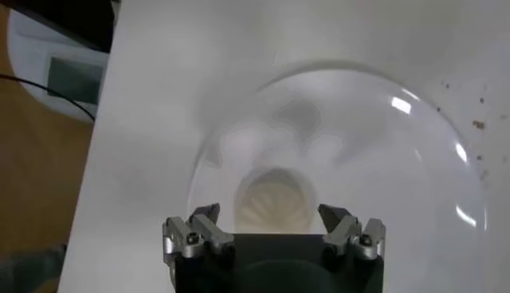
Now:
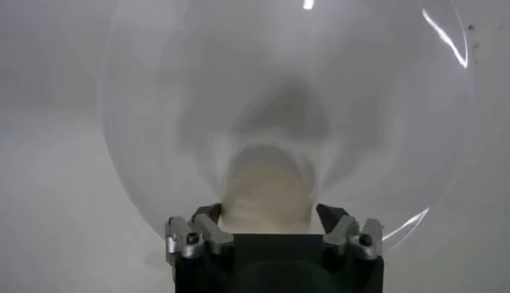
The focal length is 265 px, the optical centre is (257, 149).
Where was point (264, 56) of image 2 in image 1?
[314, 174]
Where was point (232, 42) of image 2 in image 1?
[290, 163]
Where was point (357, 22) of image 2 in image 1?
[389, 151]
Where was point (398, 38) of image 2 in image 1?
[422, 165]
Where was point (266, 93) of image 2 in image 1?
[315, 203]
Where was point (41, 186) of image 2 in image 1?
[126, 269]
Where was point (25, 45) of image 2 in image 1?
[135, 158]
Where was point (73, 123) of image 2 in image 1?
[160, 219]
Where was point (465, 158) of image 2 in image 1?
[489, 267]
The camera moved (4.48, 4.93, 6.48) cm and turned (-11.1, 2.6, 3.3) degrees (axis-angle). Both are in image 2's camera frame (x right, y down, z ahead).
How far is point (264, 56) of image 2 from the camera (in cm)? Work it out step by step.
Match in image 1: (314, 174)
Lens distortion: small
Corrected for the turn = (314, 174) rotated by (11.1, -2.6, -3.3) degrees = (301, 120)
Parallax in y = 120 - 56 = 64 px
Pixels from centre = 120 - 149 = -29 px
Depth = (focal length * move down - pixels from centre * move ahead) / parallax = (265 * 4.93 - (-29) * 6.48) / 64 = (1306.45 - (-187.92)) / 64 = 1494.37 / 64 = 23.3 cm
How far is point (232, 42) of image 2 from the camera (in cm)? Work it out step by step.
Match in image 1: (290, 163)
Lens distortion: small
Corrected for the turn = (290, 163) rotated by (11.1, -2.6, -3.3) degrees = (277, 110)
Parallax in y = 110 - 42 = 68 px
Pixels from centre = 110 - 149 = -39 px
Depth = (focal length * move down - pixels from centre * move ahead) / parallax = (265 * 4.93 - (-39) * 6.48) / 68 = (1306.45 - (-252.72)) / 68 = 1559.17 / 68 = 22.9 cm
